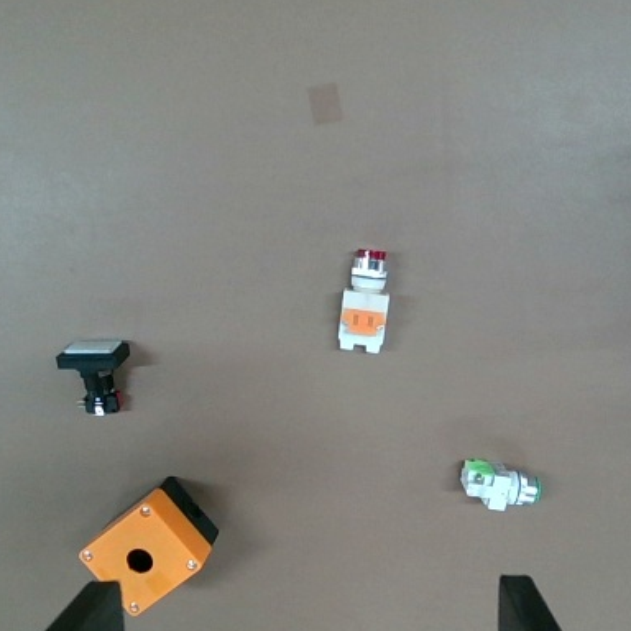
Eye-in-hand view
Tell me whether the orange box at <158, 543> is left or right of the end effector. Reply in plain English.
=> With the gripper as reference, the orange box at <158, 543> sits to the left.
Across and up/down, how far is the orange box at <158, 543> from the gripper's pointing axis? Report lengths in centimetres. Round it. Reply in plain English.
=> Aligning the claw with the orange box at <158, 543> in the end effector's frame takes 15 cm to the left and 12 cm down.
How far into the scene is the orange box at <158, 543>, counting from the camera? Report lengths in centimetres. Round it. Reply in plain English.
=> The estimated depth of the orange box at <158, 543> from the camera is 51 cm.
